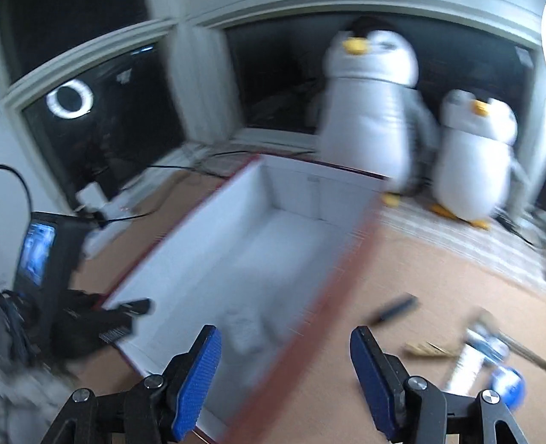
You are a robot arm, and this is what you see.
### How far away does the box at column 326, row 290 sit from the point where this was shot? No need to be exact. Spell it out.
Nineteen centimetres.

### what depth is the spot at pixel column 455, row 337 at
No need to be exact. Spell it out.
Twenty-three centimetres.

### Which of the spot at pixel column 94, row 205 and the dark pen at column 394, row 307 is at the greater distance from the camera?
The spot at pixel column 94, row 205.

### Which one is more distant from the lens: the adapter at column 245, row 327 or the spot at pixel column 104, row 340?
The adapter at column 245, row 327.

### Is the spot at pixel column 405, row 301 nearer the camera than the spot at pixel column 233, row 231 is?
Yes.

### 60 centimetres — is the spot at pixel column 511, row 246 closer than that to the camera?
Yes.

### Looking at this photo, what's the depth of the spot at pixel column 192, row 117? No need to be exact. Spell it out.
Sixty-five centimetres.

